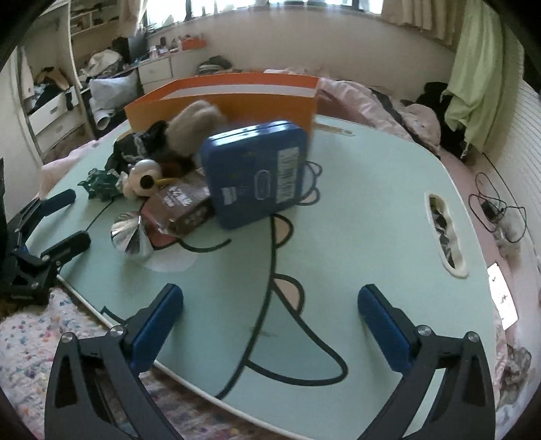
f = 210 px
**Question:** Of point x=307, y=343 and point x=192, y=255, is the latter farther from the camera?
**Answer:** yes

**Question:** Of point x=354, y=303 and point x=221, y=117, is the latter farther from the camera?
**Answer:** yes

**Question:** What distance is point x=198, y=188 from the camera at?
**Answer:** 14.0 cm

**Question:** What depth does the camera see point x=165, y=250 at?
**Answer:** 12.9 cm

